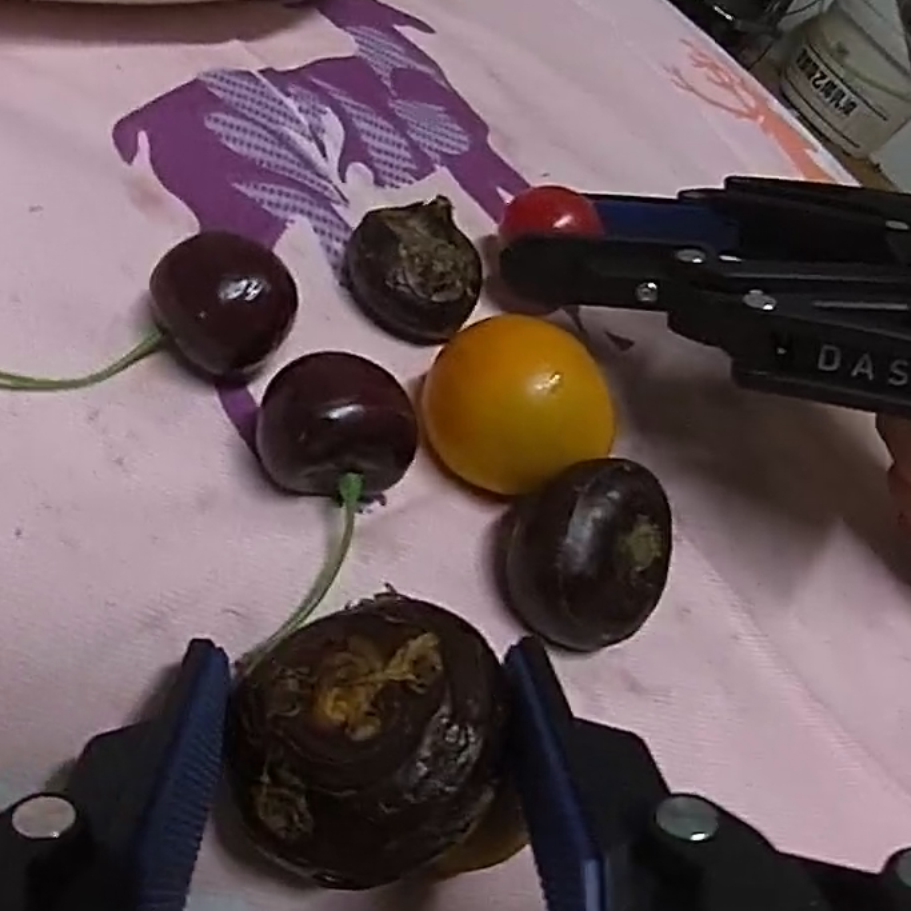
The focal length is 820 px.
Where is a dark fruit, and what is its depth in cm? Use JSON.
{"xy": [370, 731], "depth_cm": 10.2}
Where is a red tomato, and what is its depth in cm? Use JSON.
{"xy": [547, 208], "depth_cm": 20.7}
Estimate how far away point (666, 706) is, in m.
0.163
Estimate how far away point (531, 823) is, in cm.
9.7
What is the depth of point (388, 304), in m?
0.184
